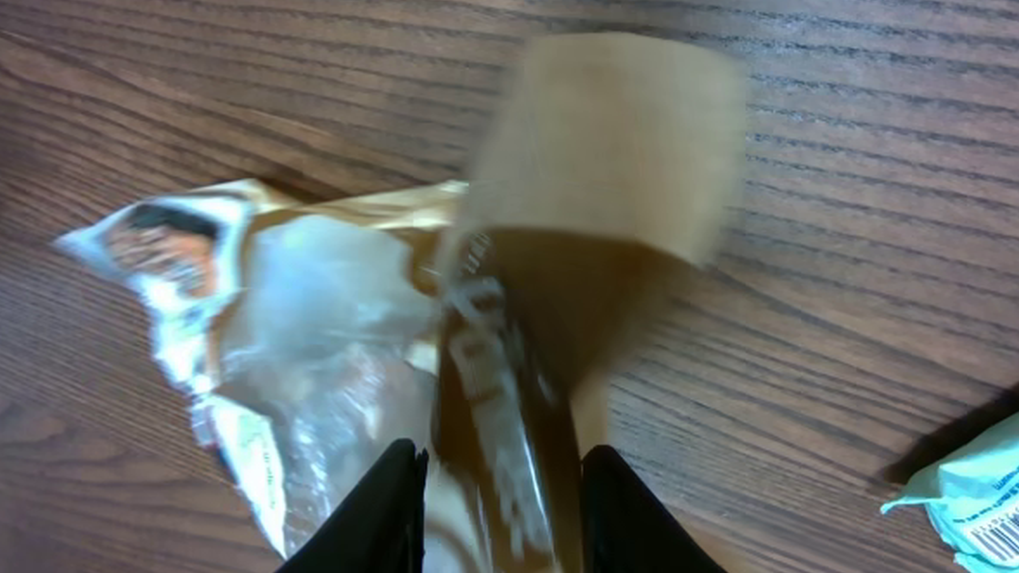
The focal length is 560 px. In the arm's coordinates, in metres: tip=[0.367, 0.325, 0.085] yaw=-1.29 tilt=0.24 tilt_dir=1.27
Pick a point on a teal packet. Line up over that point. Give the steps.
Teal packet: at (995, 494)
Where the gripper would land: (576, 296)
Gap right in the picture ≈ 0.116 m
Gap up in the picture ≈ -0.042 m
Picture right, in the arm's axes = (cos(yaw), sin(yaw)) = (cos(-1.29), sin(-1.29)) = (0.277, -0.961)
Picture up, in the arm's axes = (-sin(yaw), cos(yaw)) = (0.961, 0.277)
Move = gap right × picture right + gap up × picture up = 0.116 × (0.277, -0.961) + (-0.042) × (0.961, 0.277) = (-0.008, -0.123) m
Goal = tip + move = (0.367, 0.325) + (-0.008, -0.123) = (0.359, 0.202) m
Length of the move = √((-0.008)² + (-0.123)²) = 0.123 m
Lined up already (within 0.02 m)? 0.123 ≥ 0.02, so no
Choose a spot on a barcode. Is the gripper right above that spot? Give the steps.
Barcode: at (1014, 535)
Where the gripper would land: (576, 296)
Gap right in the picture ≈ 0.123 m
Gap up in the picture ≈ -0.053 m
Picture right, in the arm's axes = (cos(yaw), sin(yaw)) = (cos(-1.29), sin(-1.29)) = (0.277, -0.961)
Picture up, in the arm's axes = (-sin(yaw), cos(yaw)) = (0.961, 0.277)
Move = gap right × picture right + gap up × picture up = 0.123 × (0.277, -0.961) + (-0.053) × (0.961, 0.277) = (-0.017, -0.133) m
Goal = tip + move = (0.367, 0.325) + (-0.017, -0.133) = (0.350, 0.192) m
Length of the move = √((-0.017)² + (-0.133)²) = 0.134 m
Lined up (within 0.02 m)? 0.134 ≥ 0.02, so no
